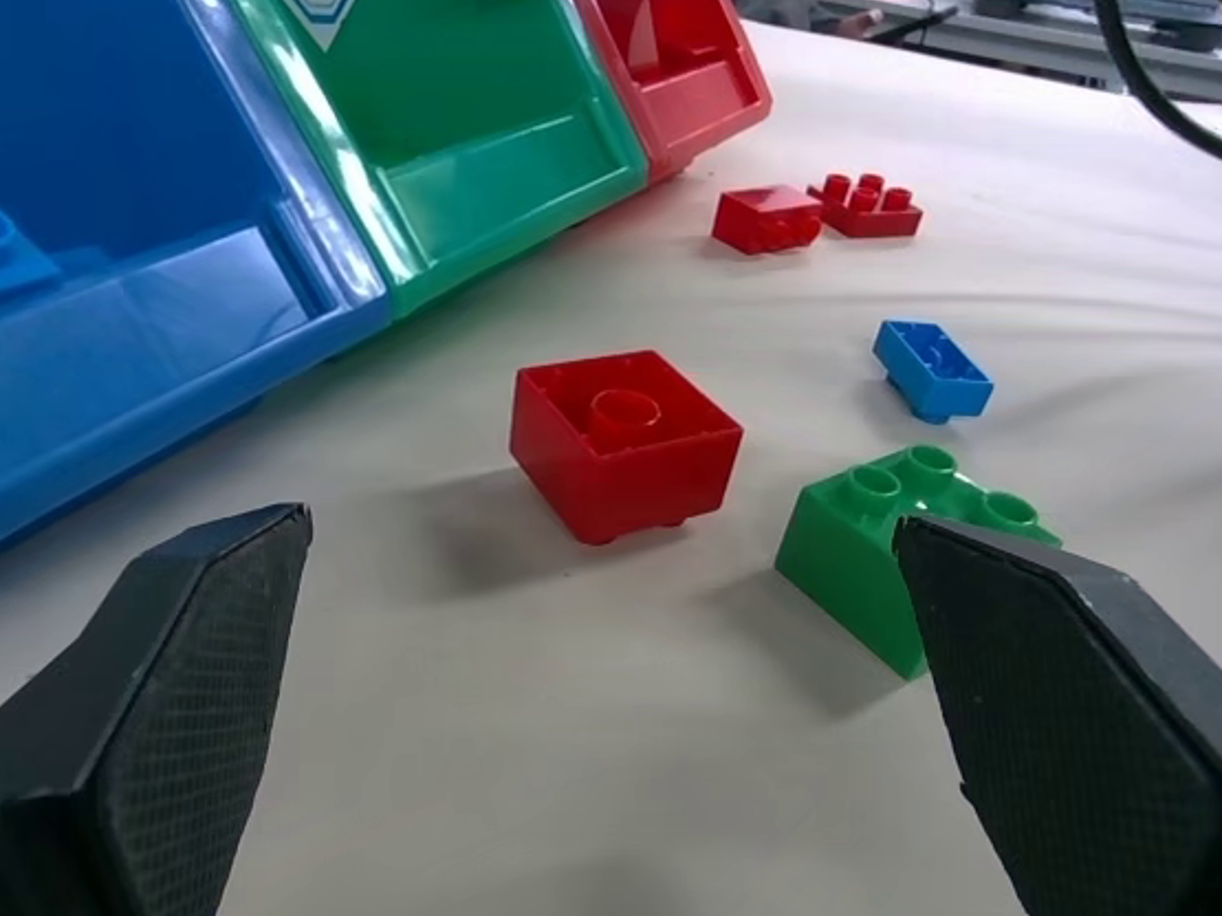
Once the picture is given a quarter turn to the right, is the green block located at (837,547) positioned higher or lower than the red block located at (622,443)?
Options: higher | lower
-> lower
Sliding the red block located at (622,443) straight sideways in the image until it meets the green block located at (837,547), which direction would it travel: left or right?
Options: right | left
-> right
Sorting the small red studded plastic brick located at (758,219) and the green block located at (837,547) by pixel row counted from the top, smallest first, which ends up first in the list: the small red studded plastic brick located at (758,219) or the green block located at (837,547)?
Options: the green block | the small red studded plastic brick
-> the small red studded plastic brick
